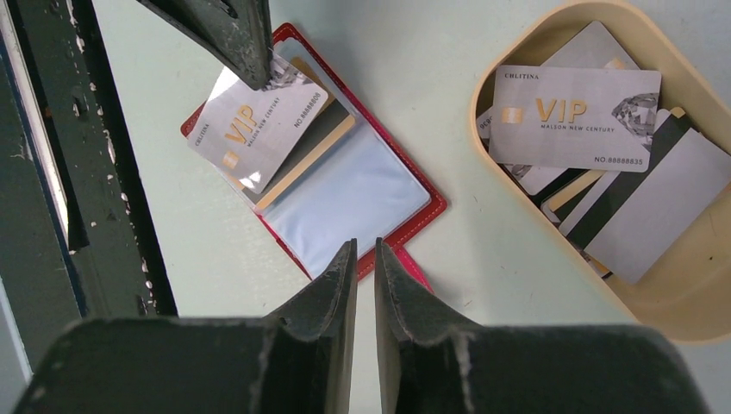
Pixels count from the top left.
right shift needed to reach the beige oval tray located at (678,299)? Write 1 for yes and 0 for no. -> 1
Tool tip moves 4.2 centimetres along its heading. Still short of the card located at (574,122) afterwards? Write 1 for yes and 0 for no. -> 1
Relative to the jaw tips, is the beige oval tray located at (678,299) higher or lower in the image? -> lower
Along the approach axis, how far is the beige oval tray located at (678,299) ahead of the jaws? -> 0.015 metres
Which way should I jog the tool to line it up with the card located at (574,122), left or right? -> right
